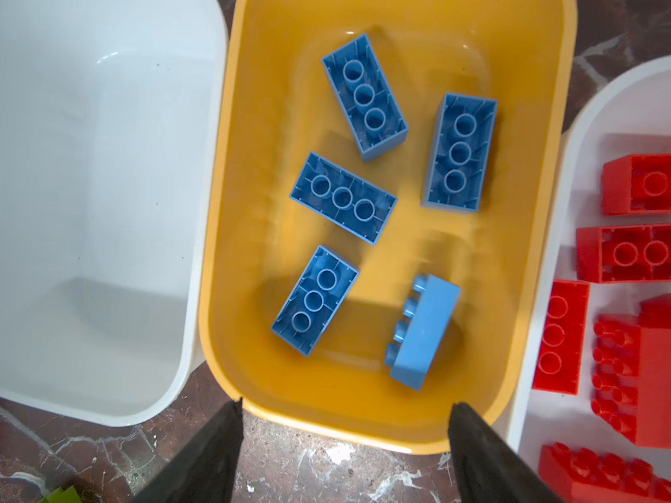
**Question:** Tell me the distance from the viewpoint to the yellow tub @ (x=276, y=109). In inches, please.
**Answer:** 7.6 in from the camera.

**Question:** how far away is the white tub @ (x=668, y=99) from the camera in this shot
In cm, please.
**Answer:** I'd say 13.8 cm.

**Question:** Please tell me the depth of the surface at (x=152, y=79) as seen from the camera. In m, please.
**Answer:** Close to 0.221 m.

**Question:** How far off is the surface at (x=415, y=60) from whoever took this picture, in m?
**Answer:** About 0.194 m.

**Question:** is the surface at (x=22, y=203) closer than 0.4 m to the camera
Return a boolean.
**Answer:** True

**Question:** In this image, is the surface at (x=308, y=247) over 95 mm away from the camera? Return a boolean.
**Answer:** True

